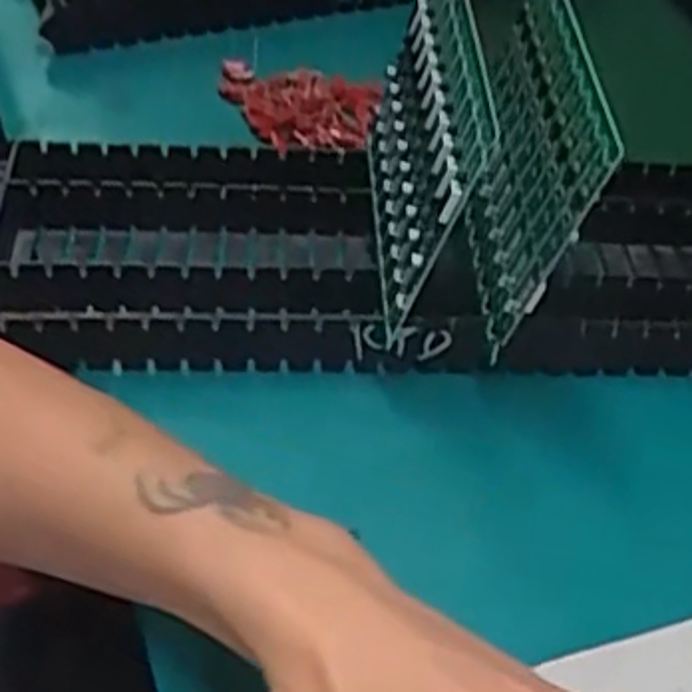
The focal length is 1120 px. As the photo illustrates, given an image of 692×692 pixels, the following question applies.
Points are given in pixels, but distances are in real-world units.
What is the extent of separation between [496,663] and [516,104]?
0.28 m

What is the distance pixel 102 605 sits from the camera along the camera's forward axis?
1.06 m

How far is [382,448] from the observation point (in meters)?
0.51

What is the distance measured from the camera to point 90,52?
692mm

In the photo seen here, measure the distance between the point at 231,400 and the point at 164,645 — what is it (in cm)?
13.4

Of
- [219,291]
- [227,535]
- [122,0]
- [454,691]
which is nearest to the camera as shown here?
[454,691]

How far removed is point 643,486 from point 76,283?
0.894 ft

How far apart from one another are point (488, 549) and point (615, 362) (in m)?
0.12

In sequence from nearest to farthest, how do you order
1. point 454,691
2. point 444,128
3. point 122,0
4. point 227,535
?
point 454,691
point 227,535
point 444,128
point 122,0

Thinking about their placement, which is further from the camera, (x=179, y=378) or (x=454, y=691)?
(x=179, y=378)

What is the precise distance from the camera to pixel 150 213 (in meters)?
0.57

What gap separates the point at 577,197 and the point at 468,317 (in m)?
0.09

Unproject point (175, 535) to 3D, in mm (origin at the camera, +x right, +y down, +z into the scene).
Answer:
(-55, 62, 365)

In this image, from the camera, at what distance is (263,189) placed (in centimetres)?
57.5

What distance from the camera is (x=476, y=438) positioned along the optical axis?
0.50 m

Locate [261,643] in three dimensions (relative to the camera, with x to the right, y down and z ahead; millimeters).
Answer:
(-26, 92, 344)

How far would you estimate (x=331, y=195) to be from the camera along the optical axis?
0.57 m

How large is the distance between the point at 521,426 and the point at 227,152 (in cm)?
21.1

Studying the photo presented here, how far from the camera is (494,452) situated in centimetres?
49.6

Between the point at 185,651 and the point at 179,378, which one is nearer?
the point at 185,651

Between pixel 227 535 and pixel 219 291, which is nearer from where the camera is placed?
pixel 227 535

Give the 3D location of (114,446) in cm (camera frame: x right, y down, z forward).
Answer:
(-8.0, 3.5, 39.2)

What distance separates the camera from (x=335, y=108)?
2.139 feet
